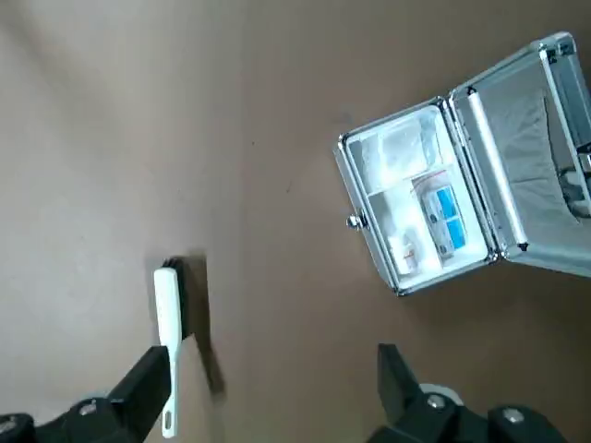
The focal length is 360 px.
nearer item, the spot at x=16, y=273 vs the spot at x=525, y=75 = the spot at x=525, y=75
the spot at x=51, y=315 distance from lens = 65 centimetres
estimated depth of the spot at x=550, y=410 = 65 centimetres
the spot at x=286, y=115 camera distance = 61 centimetres
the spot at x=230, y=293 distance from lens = 64 centimetres
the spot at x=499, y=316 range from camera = 64 centimetres
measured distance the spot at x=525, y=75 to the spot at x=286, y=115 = 35 centimetres
